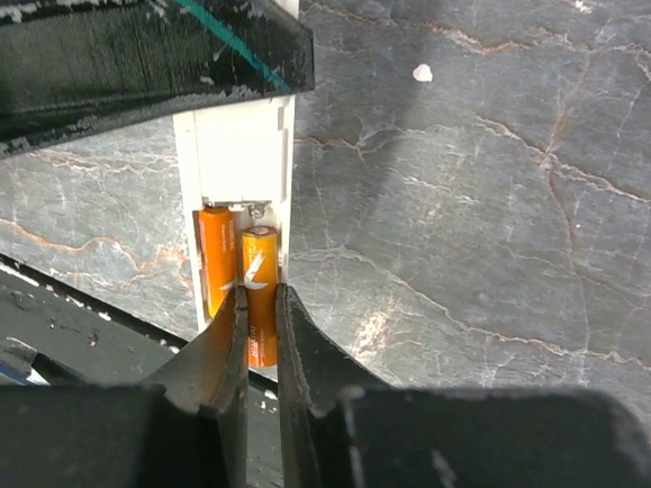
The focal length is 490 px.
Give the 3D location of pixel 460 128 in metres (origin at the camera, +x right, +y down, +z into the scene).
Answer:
(0.051, -0.044, 0.191)

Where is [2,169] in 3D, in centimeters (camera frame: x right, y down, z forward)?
(-15.6, -3.6, 21.8)

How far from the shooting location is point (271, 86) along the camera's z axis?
4.02 inches

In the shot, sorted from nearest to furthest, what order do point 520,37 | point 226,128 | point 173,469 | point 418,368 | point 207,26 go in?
point 173,469 < point 207,26 < point 226,128 < point 520,37 < point 418,368

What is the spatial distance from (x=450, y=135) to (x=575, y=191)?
0.166 ft

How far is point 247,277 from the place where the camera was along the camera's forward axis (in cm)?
13.7

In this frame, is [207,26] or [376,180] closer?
[207,26]

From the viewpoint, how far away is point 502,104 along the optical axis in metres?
0.188

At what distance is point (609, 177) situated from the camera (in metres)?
0.191

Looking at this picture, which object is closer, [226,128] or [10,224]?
[226,128]

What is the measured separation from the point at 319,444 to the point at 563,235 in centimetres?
17.8

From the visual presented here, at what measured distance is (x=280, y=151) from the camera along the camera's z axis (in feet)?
0.391

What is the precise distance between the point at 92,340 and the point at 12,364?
0.055 metres

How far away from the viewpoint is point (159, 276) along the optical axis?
0.732 ft

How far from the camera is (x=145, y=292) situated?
227 mm

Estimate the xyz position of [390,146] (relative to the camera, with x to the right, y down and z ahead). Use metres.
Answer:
(0.025, -0.038, 0.196)

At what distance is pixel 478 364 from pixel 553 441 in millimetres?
194

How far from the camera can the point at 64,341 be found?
0.782ft

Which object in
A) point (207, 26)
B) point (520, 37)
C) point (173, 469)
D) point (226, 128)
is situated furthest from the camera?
point (520, 37)

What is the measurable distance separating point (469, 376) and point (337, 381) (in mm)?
157

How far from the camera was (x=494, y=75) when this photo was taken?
185 millimetres

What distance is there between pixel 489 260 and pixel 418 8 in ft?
0.330

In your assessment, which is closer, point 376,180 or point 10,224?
point 376,180
